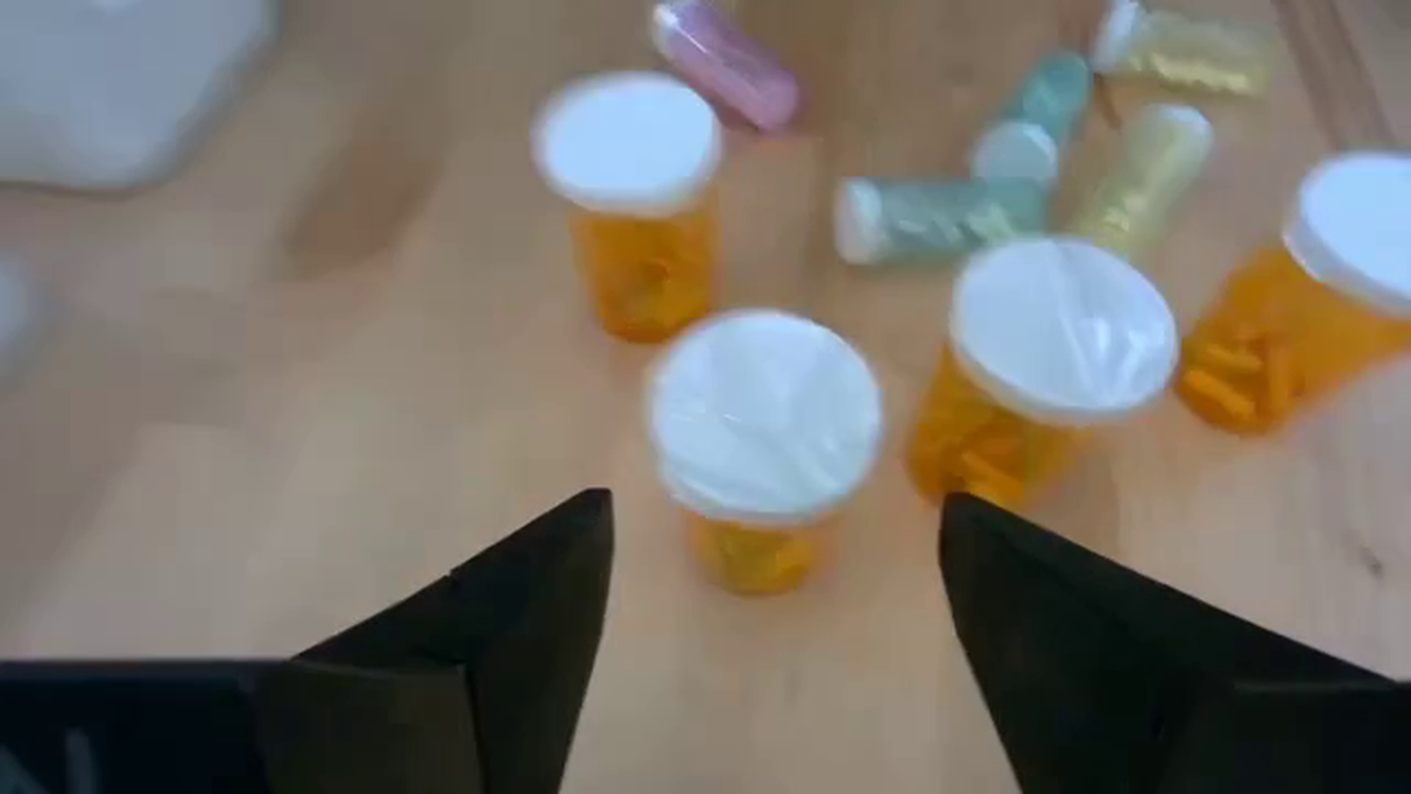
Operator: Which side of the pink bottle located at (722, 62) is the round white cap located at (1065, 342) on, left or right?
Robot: Right.
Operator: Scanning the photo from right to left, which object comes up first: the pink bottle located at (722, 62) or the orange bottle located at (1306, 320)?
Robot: The orange bottle.
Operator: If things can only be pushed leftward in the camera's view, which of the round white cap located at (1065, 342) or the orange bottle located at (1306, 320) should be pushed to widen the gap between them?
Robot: The round white cap.
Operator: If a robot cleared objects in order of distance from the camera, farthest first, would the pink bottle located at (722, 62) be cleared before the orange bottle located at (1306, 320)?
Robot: Yes.
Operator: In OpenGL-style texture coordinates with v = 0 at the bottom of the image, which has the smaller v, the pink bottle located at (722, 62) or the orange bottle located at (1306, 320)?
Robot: The orange bottle.
